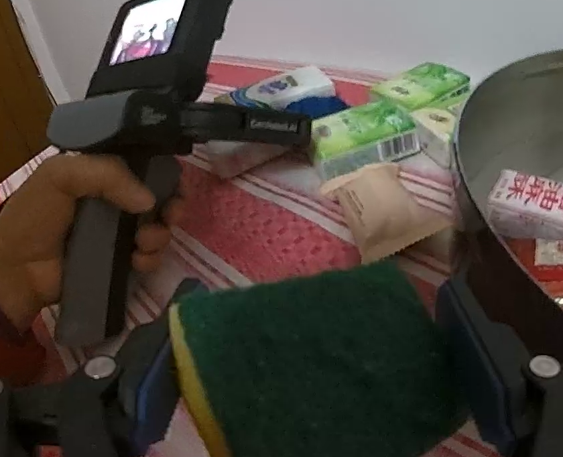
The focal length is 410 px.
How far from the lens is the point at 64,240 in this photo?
195 mm

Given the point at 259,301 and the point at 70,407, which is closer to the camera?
the point at 70,407

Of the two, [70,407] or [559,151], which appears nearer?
[70,407]

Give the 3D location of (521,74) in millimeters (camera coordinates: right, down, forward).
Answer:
(149, -93, 212)

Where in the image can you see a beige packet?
[386, 209]

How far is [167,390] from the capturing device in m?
0.09

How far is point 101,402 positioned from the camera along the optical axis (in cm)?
7.3

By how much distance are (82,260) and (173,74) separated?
10.7 cm

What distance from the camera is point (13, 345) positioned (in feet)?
0.58

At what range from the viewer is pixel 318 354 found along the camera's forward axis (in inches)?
3.68

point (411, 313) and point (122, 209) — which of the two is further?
point (122, 209)

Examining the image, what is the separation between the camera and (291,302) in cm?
10.0

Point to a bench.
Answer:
(265, 232)

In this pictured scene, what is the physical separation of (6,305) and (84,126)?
10.0cm

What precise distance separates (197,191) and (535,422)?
0.28 metres

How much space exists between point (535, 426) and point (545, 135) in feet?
0.75

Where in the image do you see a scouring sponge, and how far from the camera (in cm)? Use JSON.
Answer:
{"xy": [319, 386], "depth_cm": 9.0}

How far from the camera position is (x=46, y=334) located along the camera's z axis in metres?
0.23

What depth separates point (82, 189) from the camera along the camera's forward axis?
18.7 centimetres

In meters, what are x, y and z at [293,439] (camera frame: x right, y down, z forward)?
(0.002, 0.048, 0.084)
